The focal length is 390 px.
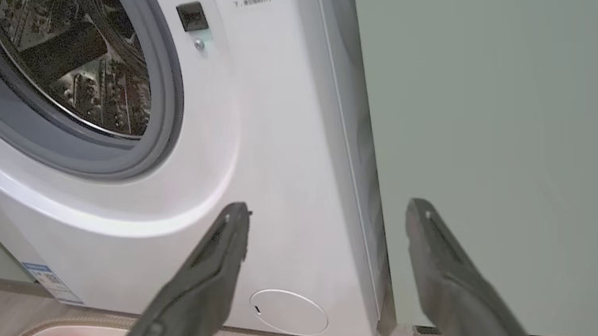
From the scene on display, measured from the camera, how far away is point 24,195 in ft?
1.839

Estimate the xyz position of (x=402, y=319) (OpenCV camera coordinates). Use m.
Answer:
(0.131, 0.191, 0.489)

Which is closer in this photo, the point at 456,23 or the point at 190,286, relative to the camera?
the point at 190,286

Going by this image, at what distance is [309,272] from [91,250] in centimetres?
34.2

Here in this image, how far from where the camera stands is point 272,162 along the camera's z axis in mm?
377

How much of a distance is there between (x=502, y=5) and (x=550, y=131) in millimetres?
110

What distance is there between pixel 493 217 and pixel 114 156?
44.5 centimetres

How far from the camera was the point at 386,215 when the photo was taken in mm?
388

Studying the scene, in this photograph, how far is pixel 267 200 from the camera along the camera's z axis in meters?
0.413

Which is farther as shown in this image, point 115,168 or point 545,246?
point 115,168

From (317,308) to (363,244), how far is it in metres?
0.141

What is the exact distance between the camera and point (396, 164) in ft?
1.131

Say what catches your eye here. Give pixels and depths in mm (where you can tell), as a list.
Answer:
- steel drum (56, 39)
- pale green cabinet (569, 103): 269 mm

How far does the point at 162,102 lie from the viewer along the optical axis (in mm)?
391

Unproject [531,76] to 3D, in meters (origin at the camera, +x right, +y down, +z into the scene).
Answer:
(0.169, -0.066, 0.265)

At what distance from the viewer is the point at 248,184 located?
405mm

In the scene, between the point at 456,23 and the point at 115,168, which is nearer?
the point at 456,23

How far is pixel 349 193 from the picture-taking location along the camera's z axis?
384 millimetres
